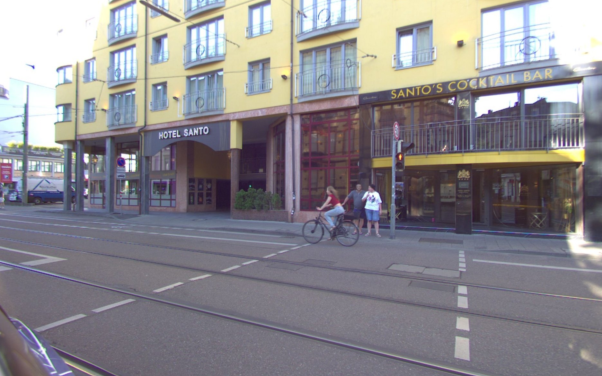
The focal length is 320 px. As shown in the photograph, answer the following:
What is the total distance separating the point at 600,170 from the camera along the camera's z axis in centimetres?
961

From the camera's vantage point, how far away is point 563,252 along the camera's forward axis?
816cm

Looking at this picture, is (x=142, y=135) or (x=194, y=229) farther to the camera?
(x=142, y=135)

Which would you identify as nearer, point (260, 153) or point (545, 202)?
point (545, 202)

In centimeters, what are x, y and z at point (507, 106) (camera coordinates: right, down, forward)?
(709, -272, 1115)

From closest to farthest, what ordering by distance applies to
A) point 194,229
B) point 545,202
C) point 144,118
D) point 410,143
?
point 410,143 < point 194,229 < point 545,202 < point 144,118

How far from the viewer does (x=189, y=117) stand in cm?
1725

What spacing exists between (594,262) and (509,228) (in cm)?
424

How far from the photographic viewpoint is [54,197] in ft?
106

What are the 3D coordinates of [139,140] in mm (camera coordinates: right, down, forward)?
(-11749, -3338, 23001)

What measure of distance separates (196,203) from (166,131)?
19.0 ft

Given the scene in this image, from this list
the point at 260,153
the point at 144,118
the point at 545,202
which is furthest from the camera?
the point at 260,153

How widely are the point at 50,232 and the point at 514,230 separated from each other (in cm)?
1669

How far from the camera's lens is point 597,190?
31.8 ft

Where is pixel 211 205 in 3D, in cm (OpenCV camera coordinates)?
(-662, 129, 2346)

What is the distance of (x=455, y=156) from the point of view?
10998 millimetres

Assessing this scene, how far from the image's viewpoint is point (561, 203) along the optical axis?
42.7 feet

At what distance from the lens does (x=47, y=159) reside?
164ft

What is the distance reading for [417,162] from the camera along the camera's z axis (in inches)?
457

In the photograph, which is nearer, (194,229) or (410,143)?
(410,143)

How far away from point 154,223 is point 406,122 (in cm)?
1248

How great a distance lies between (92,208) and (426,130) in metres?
26.3

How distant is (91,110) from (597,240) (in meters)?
27.0
